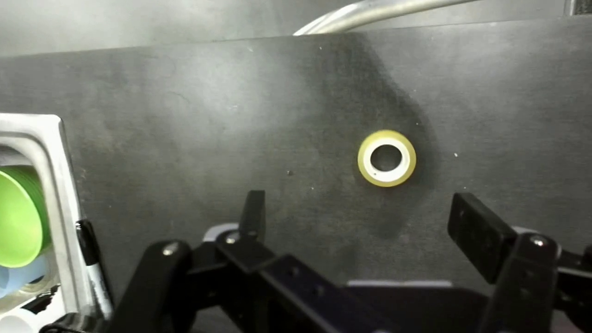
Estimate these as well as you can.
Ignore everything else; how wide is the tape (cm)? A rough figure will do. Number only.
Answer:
5
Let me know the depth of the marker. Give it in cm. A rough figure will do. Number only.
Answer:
36
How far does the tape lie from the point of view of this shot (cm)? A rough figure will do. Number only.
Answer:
28
